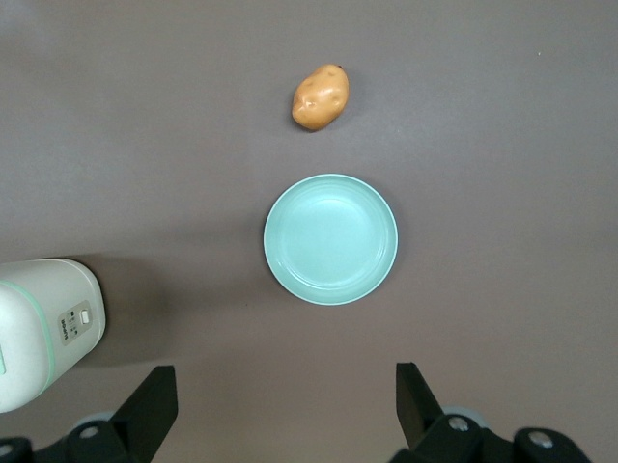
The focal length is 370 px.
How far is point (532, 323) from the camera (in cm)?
60.0
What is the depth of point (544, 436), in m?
0.088
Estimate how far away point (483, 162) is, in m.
0.560
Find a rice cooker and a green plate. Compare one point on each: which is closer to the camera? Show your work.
Rice cooker: at (47, 332), depth ≈ 45.1 cm
Green plate: at (331, 239), depth ≈ 56.9 cm
Compare the depths: 45.1 < 56.9
Closer to the camera: rice cooker
